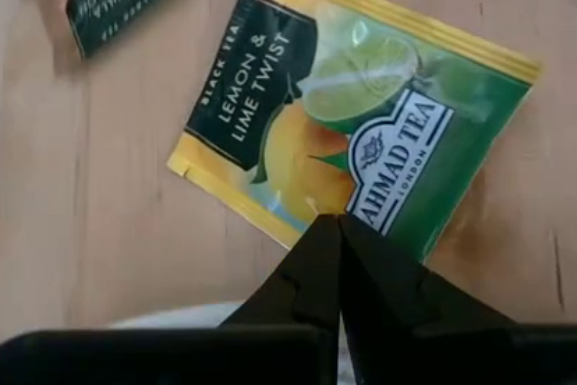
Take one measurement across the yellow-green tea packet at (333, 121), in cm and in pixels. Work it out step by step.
Actual size ≈ 6.8 cm
Edges: (209, 70), (471, 178)
Size in pixels = √((471 − 209)² + (178 − 70)²) = 283 px
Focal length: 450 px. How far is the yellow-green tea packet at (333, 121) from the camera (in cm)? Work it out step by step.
Depth = focal length × actual size ÷ size in pixels = 450 × 6.8 ÷ 283 = 10.8 cm
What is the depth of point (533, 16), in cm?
9.3
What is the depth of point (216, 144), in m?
0.112
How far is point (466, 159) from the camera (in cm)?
9.2
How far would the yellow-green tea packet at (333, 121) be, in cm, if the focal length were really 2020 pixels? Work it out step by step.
Depth = focal length × actual size ÷ size in pixels = 2020 × 6.8 ÷ 283 = 48.5 cm
